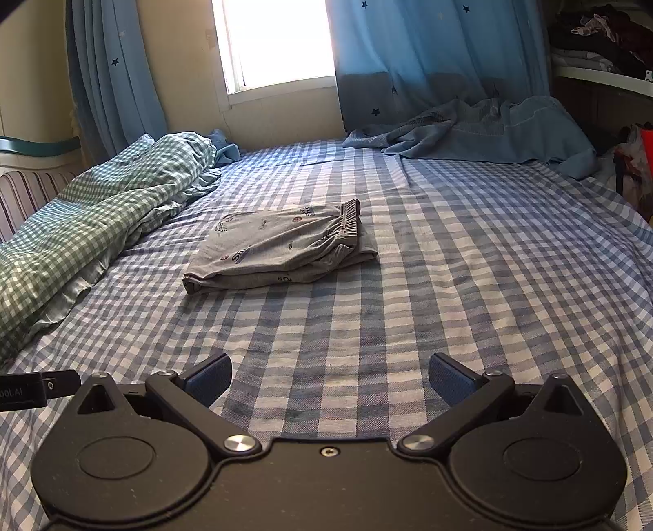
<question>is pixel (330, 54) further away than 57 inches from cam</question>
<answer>Nope</answer>
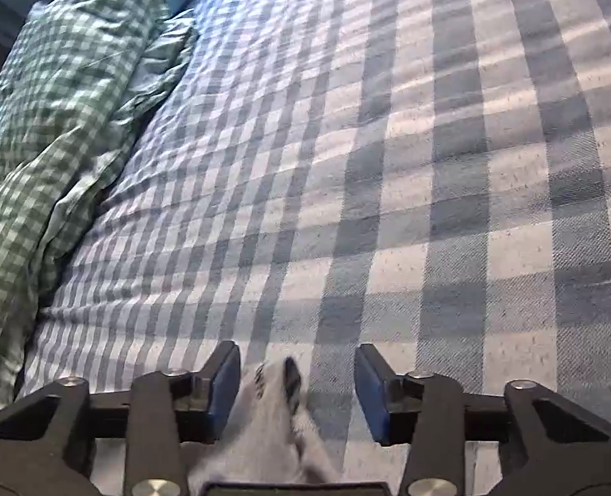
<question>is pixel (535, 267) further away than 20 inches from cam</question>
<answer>Nope</answer>
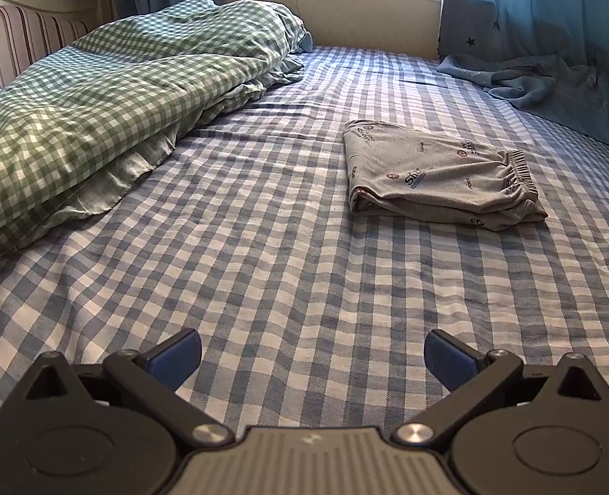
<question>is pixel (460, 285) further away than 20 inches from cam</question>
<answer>Nope</answer>
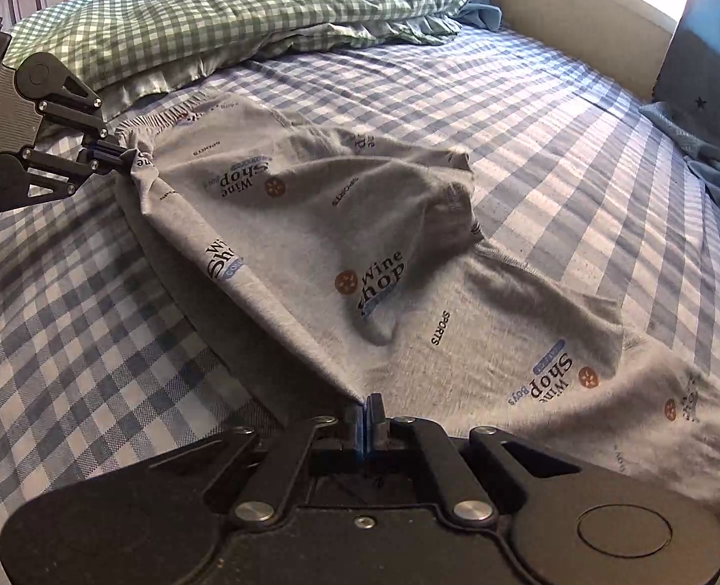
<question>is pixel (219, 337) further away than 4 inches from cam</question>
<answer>Yep</answer>
